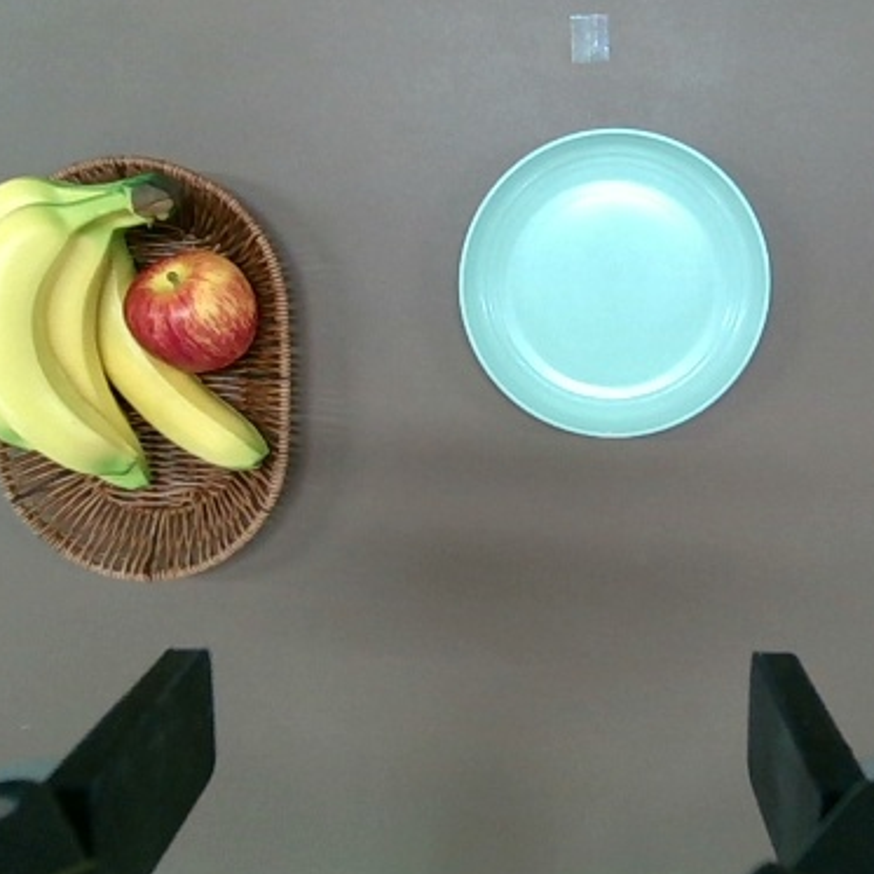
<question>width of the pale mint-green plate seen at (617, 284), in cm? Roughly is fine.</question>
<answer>Approximately 20 cm.</answer>
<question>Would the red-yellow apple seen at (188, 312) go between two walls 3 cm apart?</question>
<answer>no</answer>
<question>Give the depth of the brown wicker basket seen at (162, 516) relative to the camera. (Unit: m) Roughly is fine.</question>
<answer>0.63 m, roughly.</answer>
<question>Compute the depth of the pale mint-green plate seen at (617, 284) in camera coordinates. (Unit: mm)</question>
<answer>599 mm.</answer>
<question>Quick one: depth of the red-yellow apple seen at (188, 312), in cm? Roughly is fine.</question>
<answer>Roughly 55 cm from the viewpoint.</answer>
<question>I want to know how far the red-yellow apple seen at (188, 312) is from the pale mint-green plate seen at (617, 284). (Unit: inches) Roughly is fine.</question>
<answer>11 in</answer>
